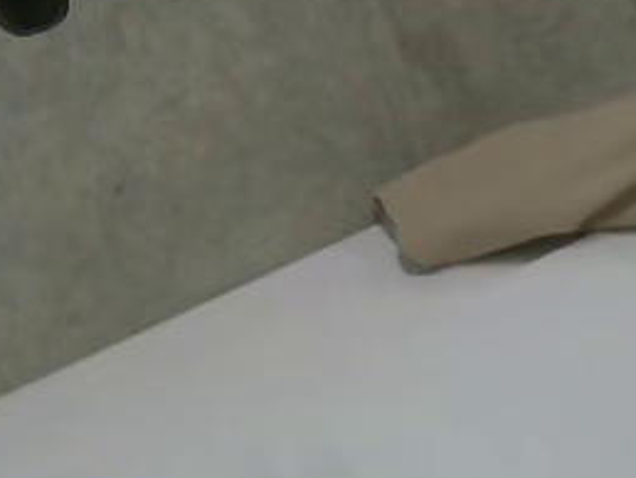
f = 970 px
Is the gap between the camera and the spot at (x=20, y=220) smaller than 400 millimetres?

no

Is the gap between the camera and the spot at (x=306, y=168) smaller than 1000 millimetres?

yes

Is the gap between the camera and the spot at (x=309, y=461) smaller than 800 millimetres?

yes

Is the gap between the camera and the spot at (x=11, y=67) smaller than 1000 millimetres?

yes

Is the gap between the camera and the spot at (x=432, y=70) smaller than 1000 millimetres?

yes

Is the gap between the camera and the spot at (x=117, y=97) smaller than 300 millimetres?

no

In this picture, how far from the camera is the spot at (x=171, y=407)? No need to be exact. Reply in plain English.

I'd say 616 millimetres.

Can you estimate how far the spot at (x=20, y=220) is from the spot at (x=11, y=67)? No need to be exact. Reply in plain English.

I get 101 millimetres.

